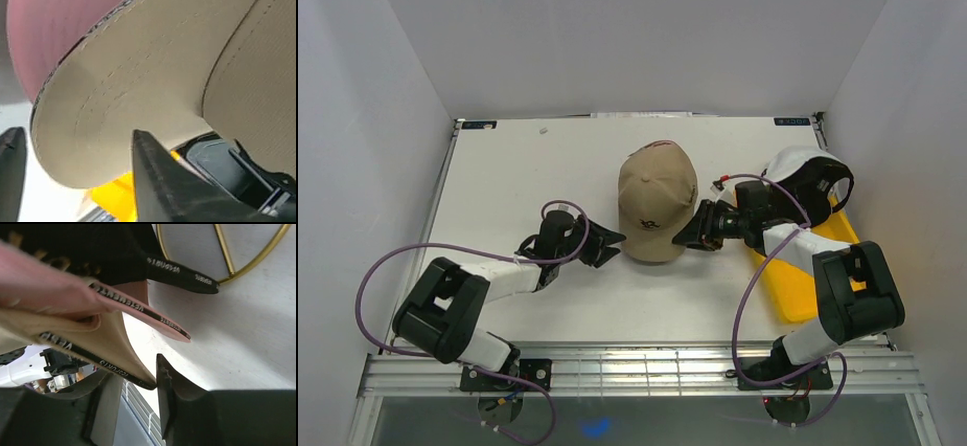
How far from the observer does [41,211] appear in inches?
15.65

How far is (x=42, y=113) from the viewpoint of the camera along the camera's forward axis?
149 millimetres

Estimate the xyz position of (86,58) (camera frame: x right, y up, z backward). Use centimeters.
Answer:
(-1.9, 1.6, -13.2)

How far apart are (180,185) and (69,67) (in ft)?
0.195

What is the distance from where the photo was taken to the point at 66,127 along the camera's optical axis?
159 millimetres

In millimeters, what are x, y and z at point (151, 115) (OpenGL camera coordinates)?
(1, -2, -170)

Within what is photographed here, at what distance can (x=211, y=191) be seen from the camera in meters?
0.094

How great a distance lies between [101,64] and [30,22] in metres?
0.036

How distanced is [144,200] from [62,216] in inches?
15.08

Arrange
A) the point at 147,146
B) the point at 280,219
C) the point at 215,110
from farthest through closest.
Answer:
the point at 215,110 > the point at 147,146 > the point at 280,219

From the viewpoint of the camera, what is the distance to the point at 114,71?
5.58 inches

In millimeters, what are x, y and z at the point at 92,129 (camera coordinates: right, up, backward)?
(-22, -7, -162)

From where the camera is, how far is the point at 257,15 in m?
0.140

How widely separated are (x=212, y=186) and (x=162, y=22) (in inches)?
2.34

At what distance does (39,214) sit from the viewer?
1.299ft

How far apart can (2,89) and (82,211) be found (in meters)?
0.367

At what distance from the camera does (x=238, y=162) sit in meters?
0.291

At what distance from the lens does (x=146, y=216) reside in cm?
11.4

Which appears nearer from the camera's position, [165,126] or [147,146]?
[147,146]

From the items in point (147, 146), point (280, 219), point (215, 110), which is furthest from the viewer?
point (215, 110)

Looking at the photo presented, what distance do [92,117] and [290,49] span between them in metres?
0.070
